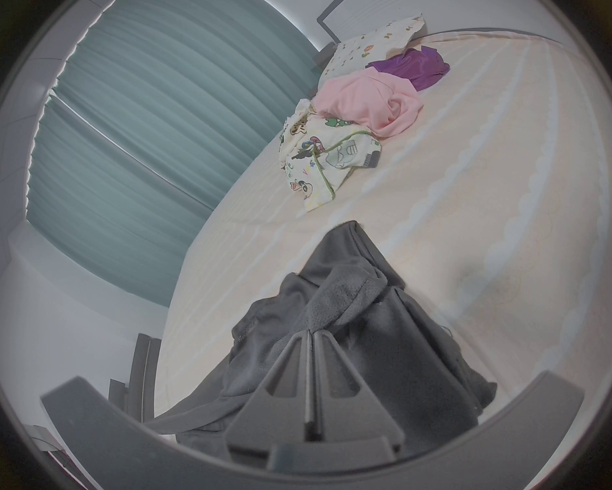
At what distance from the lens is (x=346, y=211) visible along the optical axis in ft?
0.66

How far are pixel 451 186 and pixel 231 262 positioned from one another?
412 millimetres

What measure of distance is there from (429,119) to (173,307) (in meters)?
1.10

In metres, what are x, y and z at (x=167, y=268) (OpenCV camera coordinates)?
(-1.571, 0.261, 1.575)

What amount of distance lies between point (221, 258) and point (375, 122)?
0.47 m

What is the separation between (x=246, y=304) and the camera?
251 millimetres

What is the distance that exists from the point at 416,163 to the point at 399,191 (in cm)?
4.5

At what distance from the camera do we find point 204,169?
4.051ft

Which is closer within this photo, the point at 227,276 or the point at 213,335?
the point at 213,335

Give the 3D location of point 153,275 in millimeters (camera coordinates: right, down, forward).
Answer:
(-1786, 357, 1546)

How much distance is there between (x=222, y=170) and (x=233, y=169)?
0.320 ft

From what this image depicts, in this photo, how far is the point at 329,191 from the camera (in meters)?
0.23

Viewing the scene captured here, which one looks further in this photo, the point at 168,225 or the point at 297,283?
the point at 168,225

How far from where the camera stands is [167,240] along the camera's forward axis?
142.6 centimetres

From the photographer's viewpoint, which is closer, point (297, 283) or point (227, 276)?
point (297, 283)

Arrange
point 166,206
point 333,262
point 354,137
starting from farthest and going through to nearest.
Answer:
point 166,206
point 354,137
point 333,262

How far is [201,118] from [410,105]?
1496 mm

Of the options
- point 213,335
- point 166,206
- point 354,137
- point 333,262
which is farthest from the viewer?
point 166,206

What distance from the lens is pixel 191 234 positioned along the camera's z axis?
1.49 metres

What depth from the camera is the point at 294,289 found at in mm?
170

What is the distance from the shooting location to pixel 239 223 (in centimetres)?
47.5

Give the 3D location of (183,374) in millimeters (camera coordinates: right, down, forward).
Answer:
(-310, 325, 302)

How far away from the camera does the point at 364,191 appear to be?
0.20 m
